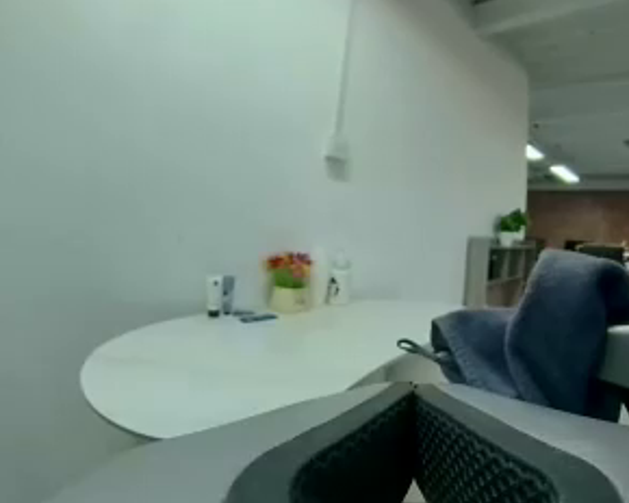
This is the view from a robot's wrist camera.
Q1. What's the camera's distance to the tabletop at (246, 367)?
A1. 682 millimeters

Q2. depth of the cloth at (560, 334)
A2. 110 millimeters

Q3. Measure how much further back the spot at (495, 92) is relative to the spot at (105, 237).
A3. 1162 millimeters

Q4. Answer this for the image: the spot at (404, 133) closer to the camera than the spot at (198, 170)? (Y/N)
A4. N

Q5. Answer this for the image: the spot at (582, 42) closer to the camera than the spot at (176, 57)? (Y/N)
A5. N

Q6. What is the distance between the camera and the spot at (456, 150)?
A6. 1761 millimeters

